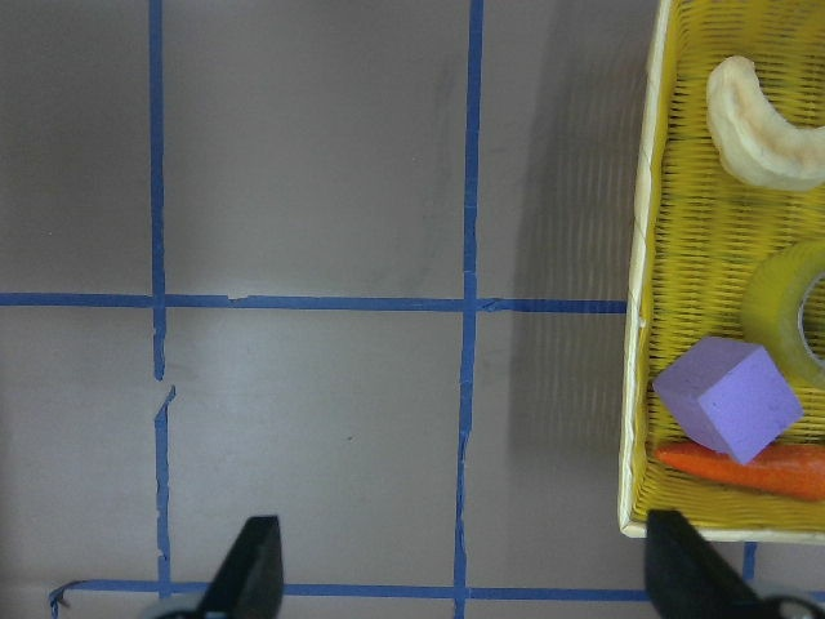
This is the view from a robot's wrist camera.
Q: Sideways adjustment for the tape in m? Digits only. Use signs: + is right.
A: 0.247
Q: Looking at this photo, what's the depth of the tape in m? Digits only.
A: 0.423
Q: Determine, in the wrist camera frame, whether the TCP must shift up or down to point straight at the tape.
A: up
